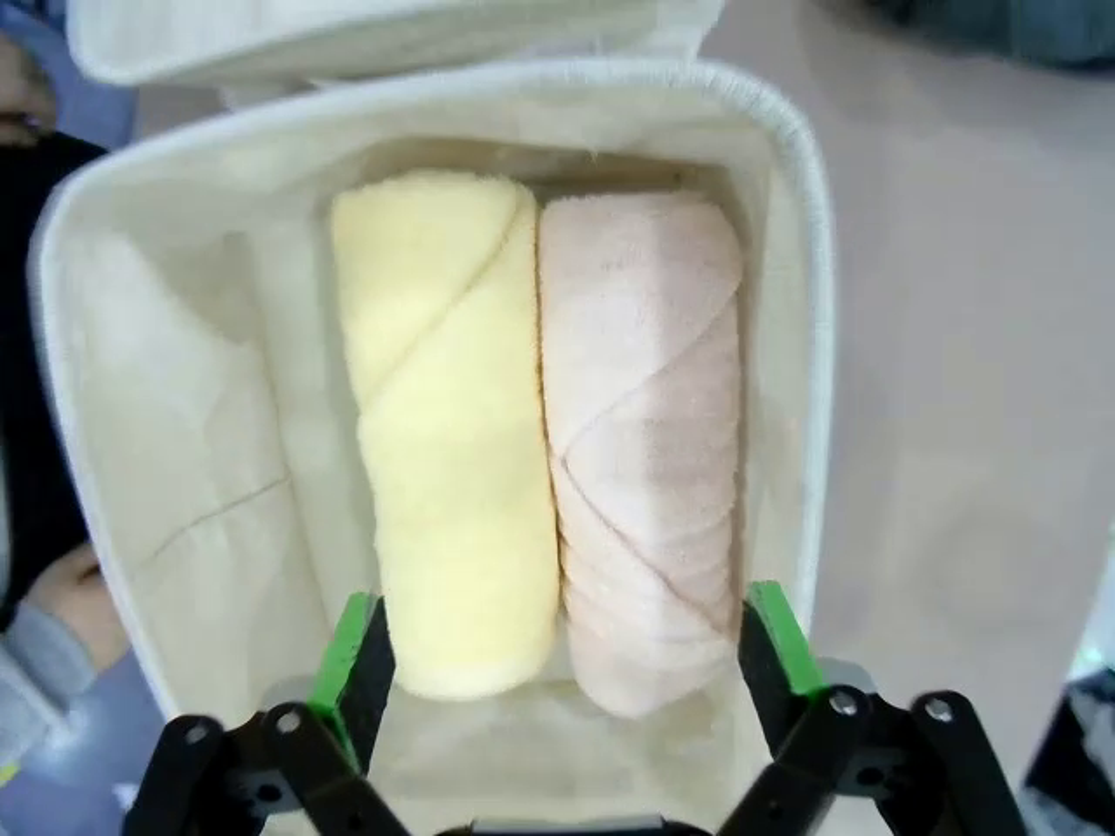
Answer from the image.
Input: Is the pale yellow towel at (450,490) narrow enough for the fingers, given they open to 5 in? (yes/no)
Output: yes
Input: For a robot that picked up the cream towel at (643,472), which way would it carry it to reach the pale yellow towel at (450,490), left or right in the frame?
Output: left
